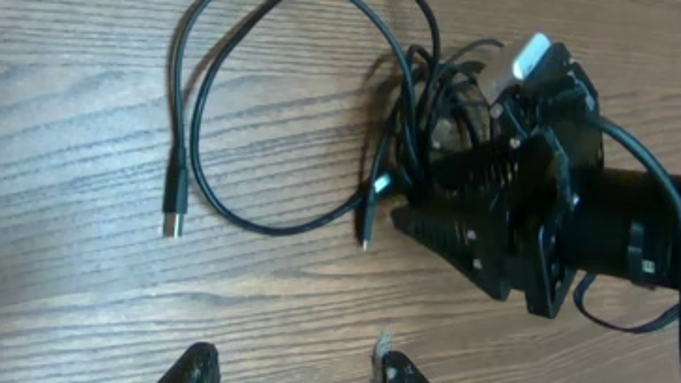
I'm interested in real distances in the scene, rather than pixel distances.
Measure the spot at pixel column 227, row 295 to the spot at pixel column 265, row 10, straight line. about 6.8 inches
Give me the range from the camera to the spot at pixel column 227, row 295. about 13.9 inches
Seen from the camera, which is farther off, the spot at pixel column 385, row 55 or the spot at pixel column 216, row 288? the spot at pixel column 385, row 55
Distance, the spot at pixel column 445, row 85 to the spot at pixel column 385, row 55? about 1.9 inches
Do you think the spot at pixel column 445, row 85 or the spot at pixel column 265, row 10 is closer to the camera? the spot at pixel column 265, row 10
